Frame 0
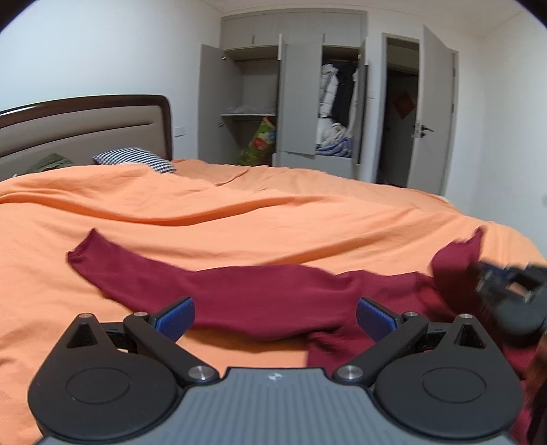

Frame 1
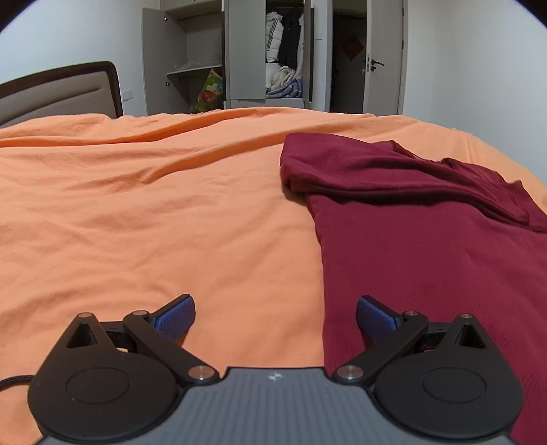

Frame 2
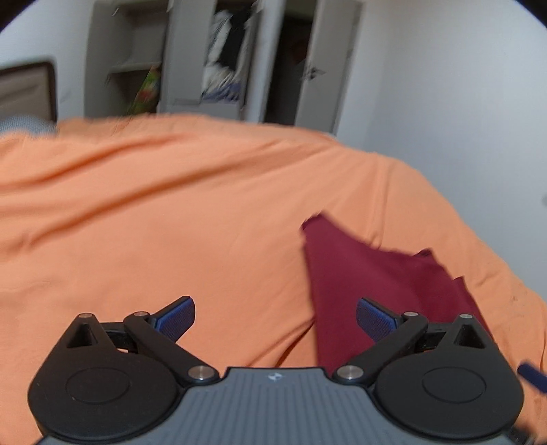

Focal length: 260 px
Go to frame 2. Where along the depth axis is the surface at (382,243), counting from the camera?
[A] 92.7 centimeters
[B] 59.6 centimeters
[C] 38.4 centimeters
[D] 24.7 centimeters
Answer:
[C]
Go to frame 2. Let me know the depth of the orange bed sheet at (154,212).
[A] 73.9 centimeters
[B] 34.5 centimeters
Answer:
[B]
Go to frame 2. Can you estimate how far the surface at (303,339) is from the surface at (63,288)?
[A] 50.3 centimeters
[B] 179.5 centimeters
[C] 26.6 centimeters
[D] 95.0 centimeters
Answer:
[C]
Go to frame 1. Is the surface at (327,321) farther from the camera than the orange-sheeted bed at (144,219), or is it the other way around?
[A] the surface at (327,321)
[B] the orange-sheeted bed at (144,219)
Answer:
[B]
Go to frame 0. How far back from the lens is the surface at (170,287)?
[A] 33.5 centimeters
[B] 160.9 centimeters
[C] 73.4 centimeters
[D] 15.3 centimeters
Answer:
[A]
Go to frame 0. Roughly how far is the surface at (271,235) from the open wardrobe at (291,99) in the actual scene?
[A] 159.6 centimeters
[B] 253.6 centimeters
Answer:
[B]
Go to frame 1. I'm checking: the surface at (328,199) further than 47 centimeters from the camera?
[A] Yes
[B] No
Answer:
[B]
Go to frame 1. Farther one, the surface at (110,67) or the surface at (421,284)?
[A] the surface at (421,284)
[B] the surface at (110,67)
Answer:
[B]
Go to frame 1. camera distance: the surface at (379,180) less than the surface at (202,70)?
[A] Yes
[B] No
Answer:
[A]
